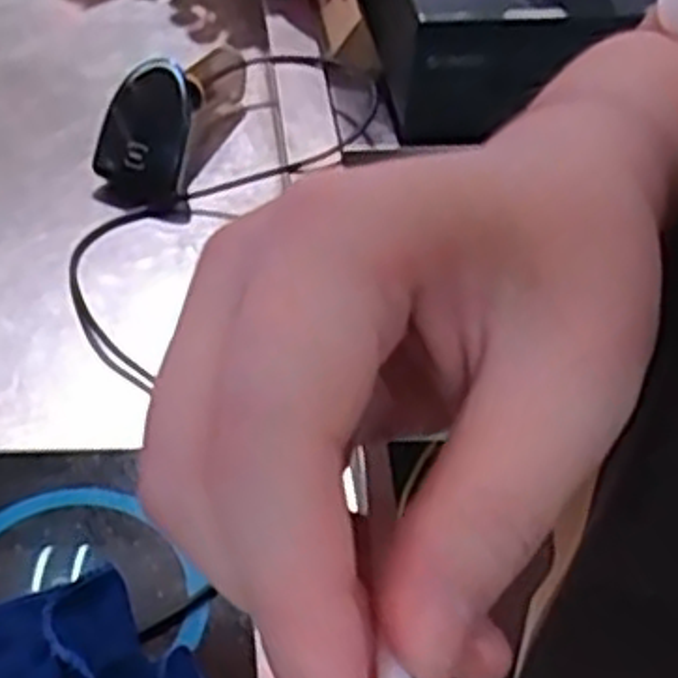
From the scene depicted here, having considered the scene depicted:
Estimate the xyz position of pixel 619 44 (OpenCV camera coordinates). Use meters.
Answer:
(0.087, -0.093, 0.364)

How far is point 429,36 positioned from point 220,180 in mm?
177

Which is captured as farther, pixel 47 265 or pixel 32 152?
pixel 32 152

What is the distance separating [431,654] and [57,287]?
591mm

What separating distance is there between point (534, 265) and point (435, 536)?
47 mm

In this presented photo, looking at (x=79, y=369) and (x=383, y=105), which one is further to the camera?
(x=383, y=105)

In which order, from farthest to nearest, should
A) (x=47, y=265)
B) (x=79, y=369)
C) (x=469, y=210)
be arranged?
(x=47, y=265) → (x=79, y=369) → (x=469, y=210)

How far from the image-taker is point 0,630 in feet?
1.634

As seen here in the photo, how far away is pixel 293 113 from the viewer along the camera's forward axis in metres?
0.815

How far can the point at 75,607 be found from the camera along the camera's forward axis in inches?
19.50

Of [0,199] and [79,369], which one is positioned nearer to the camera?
[79,369]

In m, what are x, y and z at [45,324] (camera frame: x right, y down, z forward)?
(-0.188, -0.010, 0.668)

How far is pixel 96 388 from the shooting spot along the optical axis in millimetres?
633

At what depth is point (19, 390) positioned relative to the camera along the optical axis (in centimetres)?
62.9

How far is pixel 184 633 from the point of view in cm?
51.4

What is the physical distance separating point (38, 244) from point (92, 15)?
1.155 ft

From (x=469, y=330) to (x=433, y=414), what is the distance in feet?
0.049

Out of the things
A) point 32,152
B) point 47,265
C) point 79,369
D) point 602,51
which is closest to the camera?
point 602,51

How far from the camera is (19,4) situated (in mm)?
984

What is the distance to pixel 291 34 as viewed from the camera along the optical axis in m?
0.922

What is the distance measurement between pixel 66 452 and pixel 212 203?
0.809ft

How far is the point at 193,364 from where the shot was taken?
0.166 m

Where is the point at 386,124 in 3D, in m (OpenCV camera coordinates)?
(0.034, -0.163, 0.843)
